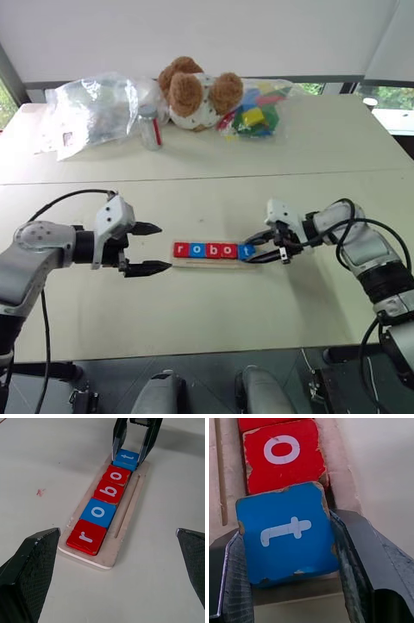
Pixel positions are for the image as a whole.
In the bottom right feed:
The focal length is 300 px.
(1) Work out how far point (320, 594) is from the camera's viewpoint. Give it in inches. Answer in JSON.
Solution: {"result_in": 4.1}
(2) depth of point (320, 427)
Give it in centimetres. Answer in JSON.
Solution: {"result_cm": 12.3}
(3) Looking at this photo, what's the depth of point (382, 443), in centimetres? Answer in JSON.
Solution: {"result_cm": 12.6}
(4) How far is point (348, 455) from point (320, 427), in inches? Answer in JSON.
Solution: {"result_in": 0.6}
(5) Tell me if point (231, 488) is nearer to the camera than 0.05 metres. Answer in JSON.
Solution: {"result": false}
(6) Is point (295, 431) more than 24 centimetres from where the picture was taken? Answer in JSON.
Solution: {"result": false}
